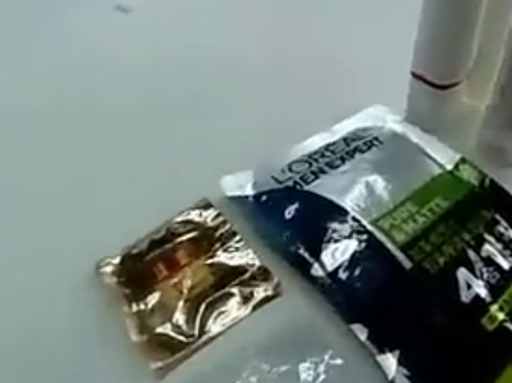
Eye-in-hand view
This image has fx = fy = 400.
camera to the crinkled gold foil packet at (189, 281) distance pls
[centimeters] 16.4 cm
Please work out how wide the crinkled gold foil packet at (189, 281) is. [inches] 2.5 in
